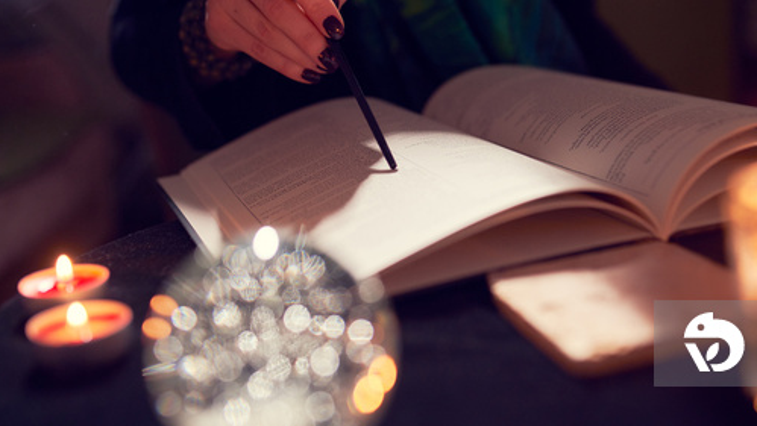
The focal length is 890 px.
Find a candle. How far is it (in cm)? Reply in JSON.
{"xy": [81, 334], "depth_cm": 33.9}
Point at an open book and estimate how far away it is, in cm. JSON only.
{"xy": [483, 175], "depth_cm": 41.5}
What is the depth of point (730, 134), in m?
0.422
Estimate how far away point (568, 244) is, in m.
0.398
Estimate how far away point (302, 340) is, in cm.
34.5
